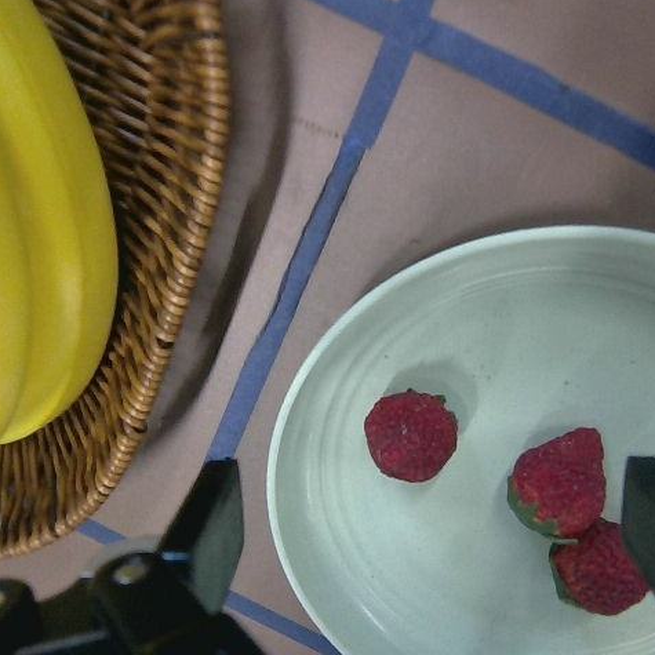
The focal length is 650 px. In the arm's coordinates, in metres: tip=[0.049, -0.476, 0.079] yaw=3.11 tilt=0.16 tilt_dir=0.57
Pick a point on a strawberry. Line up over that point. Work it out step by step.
Strawberry: pixel (411, 428)
Where the gripper would land: (447, 379)
Error right in the picture ≈ -0.011 m
Error up in the picture ≈ -0.009 m
Picture right, in the arm's axes = (cos(yaw), sin(yaw)) = (cos(3.11), sin(3.11)) = (-1.000, 0.032)
Picture up, in the arm's axes = (-sin(yaw), cos(yaw)) = (-0.032, -1.000)
Move = error right × picture right + error up × picture up = -0.011 × (-1.000, 0.032) + (-0.009) × (-0.032, -1.000) = (0.011, 0.009) m
New position = tip + move = (0.049, -0.476) + (0.011, 0.009) = (0.060, -0.467) m
Distance to move = √(0.011² + 0.009²) = 0.014 m
Lined up to begin with (within 0.02 m)? 0.014 < 0.02, so yes
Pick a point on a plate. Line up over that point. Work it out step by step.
Plate: pixel (641, 337)
Where the gripper would land: (447, 379)
Error right in the picture ≈ 0.060 m
Error up in the picture ≈ 0.018 m
Picture right, in the arm's axes = (cos(yaw), sin(yaw)) = (cos(3.11), sin(3.11)) = (-1.000, 0.032)
Picture up, in the arm's axes = (-sin(yaw), cos(yaw)) = (-0.032, -1.000)
Move = error right × picture right + error up × picture up = 0.060 × (-1.000, 0.032) + 0.018 × (-0.032, -1.000) = (-0.061, -0.016) m
New position = tip + move = (0.049, -0.476) + (-0.061, -0.016) = (-0.012, -0.492) m
Distance to move = √((-0.061)² + (-0.016)²) = 0.063 m
Lined up to begin with (within 0.02 m)? 0.063 ≥ 0.02, so no
